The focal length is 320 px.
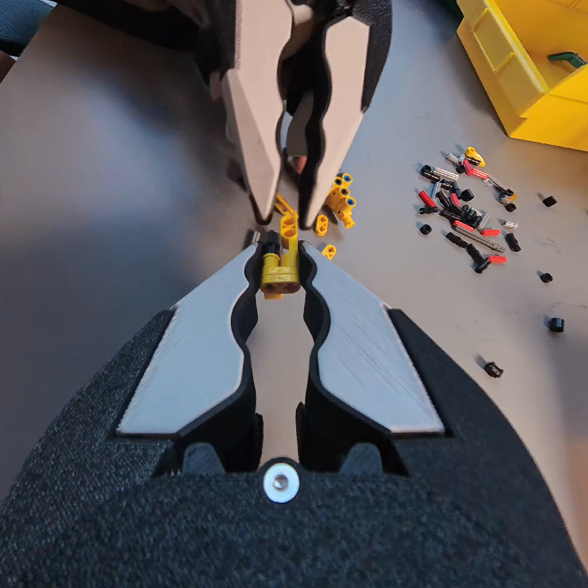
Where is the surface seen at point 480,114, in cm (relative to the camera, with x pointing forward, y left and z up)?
(33.2, -19.6, 19.3)

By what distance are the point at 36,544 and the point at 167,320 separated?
0.168 ft

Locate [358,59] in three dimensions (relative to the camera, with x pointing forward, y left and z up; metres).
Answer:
(0.149, -0.031, 0.115)

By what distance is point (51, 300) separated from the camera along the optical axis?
0.15 metres

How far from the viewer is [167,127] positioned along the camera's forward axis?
215 mm

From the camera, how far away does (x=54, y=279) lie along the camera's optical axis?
159 millimetres

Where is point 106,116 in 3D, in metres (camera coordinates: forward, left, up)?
(0.205, 0.129, 0.122)

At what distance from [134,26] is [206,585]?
335 mm

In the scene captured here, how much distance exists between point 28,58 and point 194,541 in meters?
0.31

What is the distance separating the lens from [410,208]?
249 millimetres

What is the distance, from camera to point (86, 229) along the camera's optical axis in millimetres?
173

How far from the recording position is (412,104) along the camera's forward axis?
30.6cm

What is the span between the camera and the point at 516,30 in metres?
0.40

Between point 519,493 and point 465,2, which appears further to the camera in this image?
point 465,2

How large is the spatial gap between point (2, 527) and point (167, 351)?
1.56 inches

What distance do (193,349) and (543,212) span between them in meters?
0.34

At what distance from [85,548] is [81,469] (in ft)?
0.05

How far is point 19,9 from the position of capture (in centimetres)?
28.2

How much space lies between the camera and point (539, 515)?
2.16 inches
